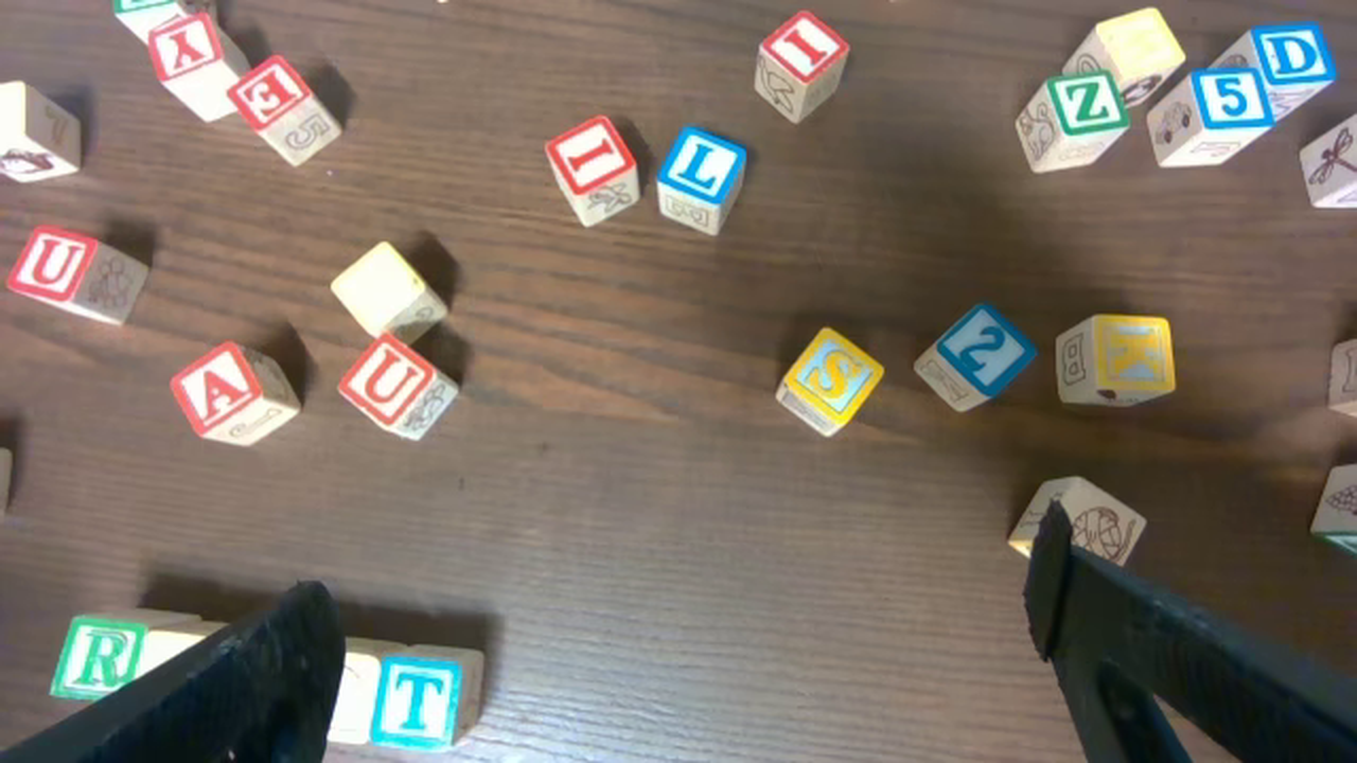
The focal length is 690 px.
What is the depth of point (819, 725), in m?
0.268
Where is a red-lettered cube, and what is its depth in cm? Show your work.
Position in the image: (234, 391)
Edges: (208, 352), (261, 437)
Apparent size = sqrt((261 - 208)^2 + (437 - 352)^2) = 100 px
True size ≈ 4.1 cm
Depth = focal length * true size / apparent size = 690 * 4.1 / 100 = 28.3 cm
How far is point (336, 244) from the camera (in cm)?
32.3
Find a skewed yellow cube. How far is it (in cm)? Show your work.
Position in the image: (832, 380)
Edges: (800, 360), (860, 407)
Apparent size = sqrt((860 - 800)^2 + (407 - 360)^2) = 76 px
True size ≈ 2.9 cm
Depth = focal length * true size / apparent size = 690 * 2.9 / 76 = 26.3 cm
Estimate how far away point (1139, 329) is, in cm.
27.0
